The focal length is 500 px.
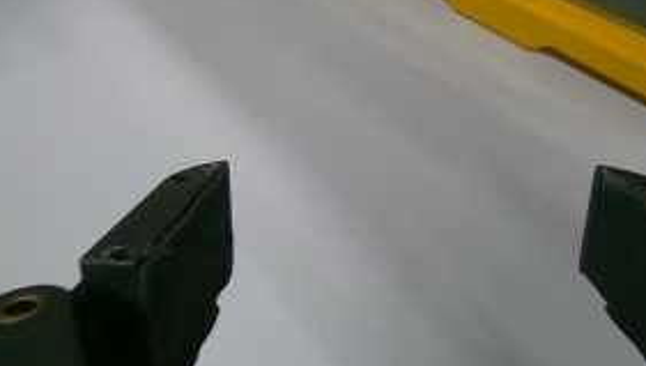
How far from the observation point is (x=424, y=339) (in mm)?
171

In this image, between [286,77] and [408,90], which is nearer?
[408,90]

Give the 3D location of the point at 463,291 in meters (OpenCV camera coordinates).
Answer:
(0.050, 0.038, 0.176)

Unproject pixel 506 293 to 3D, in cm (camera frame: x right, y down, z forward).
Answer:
(6.4, 3.8, 17.3)

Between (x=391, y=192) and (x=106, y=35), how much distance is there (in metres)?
0.206

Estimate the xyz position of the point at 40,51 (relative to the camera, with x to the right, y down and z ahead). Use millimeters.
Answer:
(-169, -79, 307)

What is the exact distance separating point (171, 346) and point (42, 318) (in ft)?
0.059

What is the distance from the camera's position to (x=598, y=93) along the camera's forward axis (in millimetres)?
205

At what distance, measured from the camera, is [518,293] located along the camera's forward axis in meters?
0.172

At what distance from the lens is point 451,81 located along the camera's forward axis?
0.226 metres

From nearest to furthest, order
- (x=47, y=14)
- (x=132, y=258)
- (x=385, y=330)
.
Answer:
(x=132, y=258), (x=385, y=330), (x=47, y=14)

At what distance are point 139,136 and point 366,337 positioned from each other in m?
0.150

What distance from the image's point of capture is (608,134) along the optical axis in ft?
0.636

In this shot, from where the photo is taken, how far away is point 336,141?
8.78 inches

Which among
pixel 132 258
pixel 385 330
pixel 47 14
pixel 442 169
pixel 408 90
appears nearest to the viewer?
pixel 132 258

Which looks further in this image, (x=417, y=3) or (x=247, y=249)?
(x=417, y=3)

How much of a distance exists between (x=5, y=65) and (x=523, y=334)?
0.316 metres

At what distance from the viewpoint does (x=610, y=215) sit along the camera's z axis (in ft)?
0.293

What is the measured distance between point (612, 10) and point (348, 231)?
0.141m

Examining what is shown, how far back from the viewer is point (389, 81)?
0.770 ft

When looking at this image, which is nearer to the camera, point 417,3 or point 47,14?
point 417,3

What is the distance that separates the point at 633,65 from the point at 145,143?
0.219 m

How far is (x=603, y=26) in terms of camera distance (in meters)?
0.196
